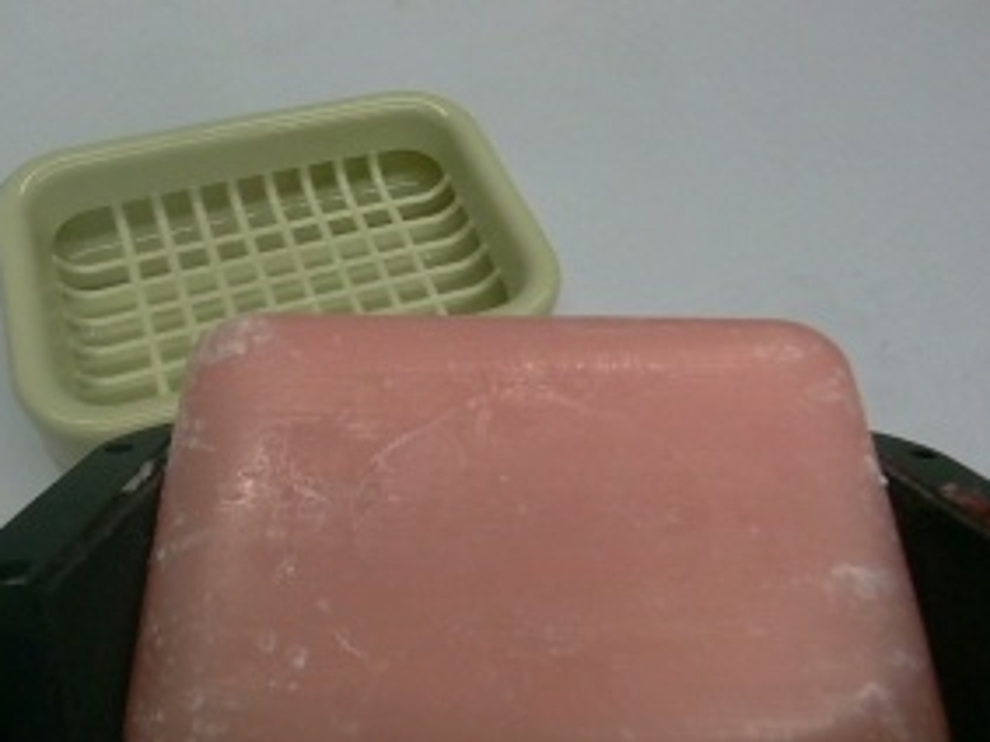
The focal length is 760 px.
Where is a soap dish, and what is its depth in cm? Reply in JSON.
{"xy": [341, 208], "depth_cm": 20.8}
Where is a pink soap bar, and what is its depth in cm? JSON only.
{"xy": [529, 596], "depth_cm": 7.0}
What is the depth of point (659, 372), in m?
0.08
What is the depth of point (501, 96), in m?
0.26
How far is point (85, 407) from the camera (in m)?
0.15
